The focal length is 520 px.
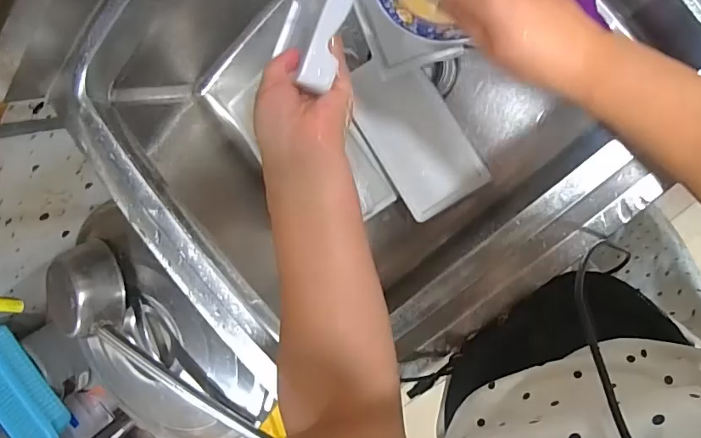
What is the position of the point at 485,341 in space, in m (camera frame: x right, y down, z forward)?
(0.123, 0.113, 0.460)

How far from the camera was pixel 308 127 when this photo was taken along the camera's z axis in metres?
0.374

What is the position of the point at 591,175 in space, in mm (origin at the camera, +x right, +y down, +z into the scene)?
(204, -41, 413)

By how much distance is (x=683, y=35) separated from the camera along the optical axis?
1.509 ft

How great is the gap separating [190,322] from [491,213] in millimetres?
458

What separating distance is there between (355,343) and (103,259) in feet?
1.830

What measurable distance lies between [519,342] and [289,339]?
0.211 m

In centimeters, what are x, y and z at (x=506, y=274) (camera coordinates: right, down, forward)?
(13.9, 4.9, 45.2)

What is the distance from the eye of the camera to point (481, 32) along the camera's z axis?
33.4 centimetres

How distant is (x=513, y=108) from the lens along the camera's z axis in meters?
0.613

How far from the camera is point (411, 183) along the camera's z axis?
0.634 m

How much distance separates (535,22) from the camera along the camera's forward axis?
30.7cm

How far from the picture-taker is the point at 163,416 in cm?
85.8

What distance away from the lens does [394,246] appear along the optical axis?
0.685 m

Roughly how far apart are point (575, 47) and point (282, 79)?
212 mm

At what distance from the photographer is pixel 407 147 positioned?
0.637m
